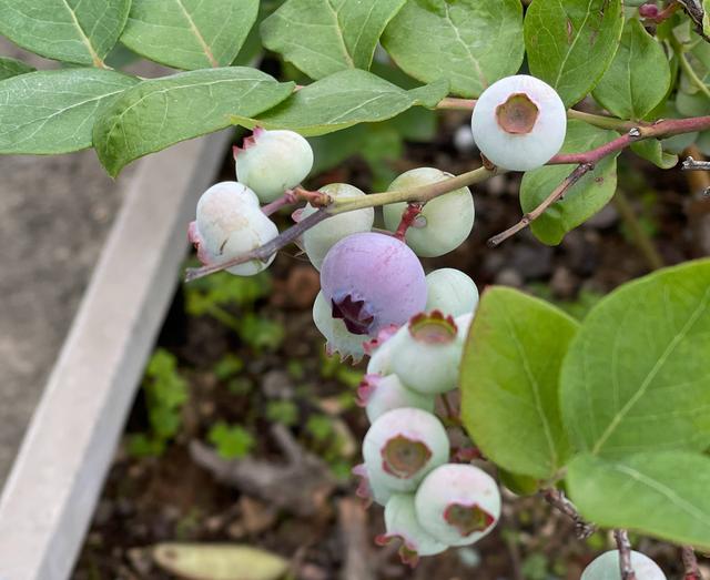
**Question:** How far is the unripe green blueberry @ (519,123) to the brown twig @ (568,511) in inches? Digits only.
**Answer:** 2.0

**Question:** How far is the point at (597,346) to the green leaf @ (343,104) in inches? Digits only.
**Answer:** 2.4

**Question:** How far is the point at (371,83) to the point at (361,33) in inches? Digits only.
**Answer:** 0.7

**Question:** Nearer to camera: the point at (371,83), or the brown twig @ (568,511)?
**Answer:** brown twig @ (568,511)

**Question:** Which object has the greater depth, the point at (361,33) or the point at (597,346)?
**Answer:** point at (361,33)

